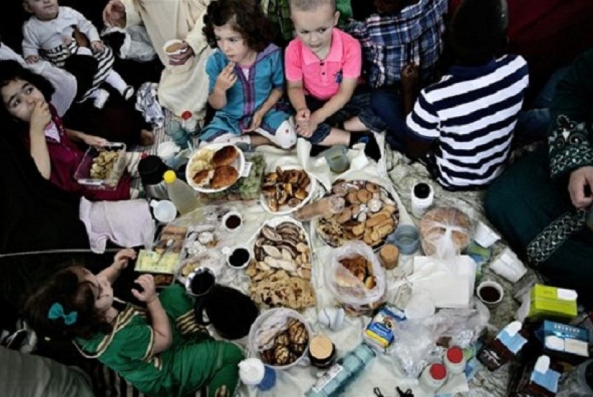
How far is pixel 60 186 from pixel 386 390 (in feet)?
4.87

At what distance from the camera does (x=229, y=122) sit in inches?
93.4

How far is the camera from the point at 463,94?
67.6 inches

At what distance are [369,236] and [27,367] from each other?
3.84 feet

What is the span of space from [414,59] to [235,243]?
40.2 inches

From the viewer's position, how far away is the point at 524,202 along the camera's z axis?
1.88m

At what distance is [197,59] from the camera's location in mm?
2471

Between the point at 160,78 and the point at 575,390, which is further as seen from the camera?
the point at 160,78

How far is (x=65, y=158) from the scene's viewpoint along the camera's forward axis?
7.17 feet

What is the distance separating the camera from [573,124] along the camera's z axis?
175 cm

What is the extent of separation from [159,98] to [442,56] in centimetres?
131

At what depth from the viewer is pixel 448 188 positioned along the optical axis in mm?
2111

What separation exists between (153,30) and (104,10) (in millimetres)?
283

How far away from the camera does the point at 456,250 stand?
1.81 m

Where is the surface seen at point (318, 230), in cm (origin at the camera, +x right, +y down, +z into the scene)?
(8, 12, 198)

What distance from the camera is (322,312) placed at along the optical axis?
179 cm

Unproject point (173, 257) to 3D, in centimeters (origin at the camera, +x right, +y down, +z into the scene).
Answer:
(-46, 22, 199)

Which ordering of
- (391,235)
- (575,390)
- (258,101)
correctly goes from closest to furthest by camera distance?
(575,390) → (391,235) → (258,101)

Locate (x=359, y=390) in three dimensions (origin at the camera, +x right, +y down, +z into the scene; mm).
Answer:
(204, 619, 1706)

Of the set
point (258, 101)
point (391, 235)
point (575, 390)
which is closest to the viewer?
point (575, 390)

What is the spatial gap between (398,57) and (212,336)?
129cm

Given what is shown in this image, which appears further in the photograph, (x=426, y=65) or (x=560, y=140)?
(x=426, y=65)
